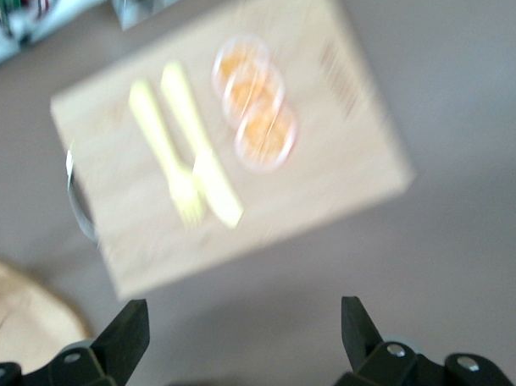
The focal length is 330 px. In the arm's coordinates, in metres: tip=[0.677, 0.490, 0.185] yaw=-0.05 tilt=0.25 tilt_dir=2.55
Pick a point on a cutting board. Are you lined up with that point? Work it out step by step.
Cutting board: at (346, 165)
Going straight down, the gripper lands at: (292, 243)
Gap right in the image ~ 0.055 m
Gap up in the image ~ 0.079 m
Image right, in the arm's axes = (cos(yaw), sin(yaw)) = (cos(-0.05), sin(-0.05)) = (0.999, -0.050)
Image up, in the arm's axes = (-sin(yaw), cos(yaw)) = (0.050, 0.999)
Move = gap right * image right + gap up * image up = 0.055 * (0.999, -0.050) + 0.079 * (0.050, 0.999) = (0.059, 0.076) m
New position = tip + move = (0.677, 0.490) + (0.059, 0.076) = (0.736, 0.566) m
Distance to move = sqrt(0.059**2 + 0.076**2) = 0.096 m
Lined up (within 0.02 m)? 0.096 >= 0.02, so no
